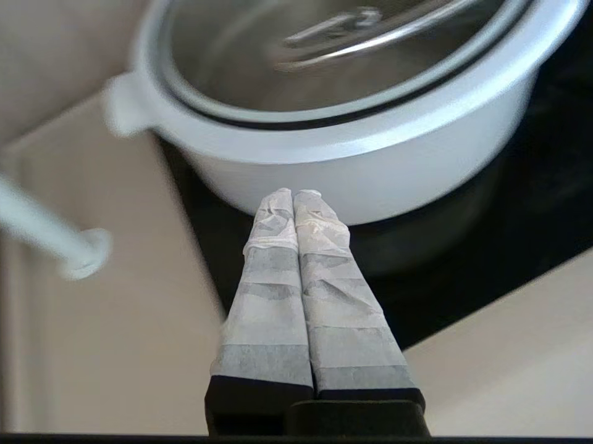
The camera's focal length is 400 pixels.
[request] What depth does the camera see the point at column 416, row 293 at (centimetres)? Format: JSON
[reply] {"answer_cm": 30.7}
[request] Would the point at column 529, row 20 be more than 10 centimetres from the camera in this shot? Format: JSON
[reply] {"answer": true}
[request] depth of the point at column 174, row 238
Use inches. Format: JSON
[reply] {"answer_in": 15.0}
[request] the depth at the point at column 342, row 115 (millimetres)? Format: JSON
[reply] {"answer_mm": 247}
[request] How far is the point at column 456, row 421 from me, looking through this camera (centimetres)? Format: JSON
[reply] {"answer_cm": 26.6}
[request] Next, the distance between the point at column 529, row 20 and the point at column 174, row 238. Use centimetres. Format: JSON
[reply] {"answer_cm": 31.8}
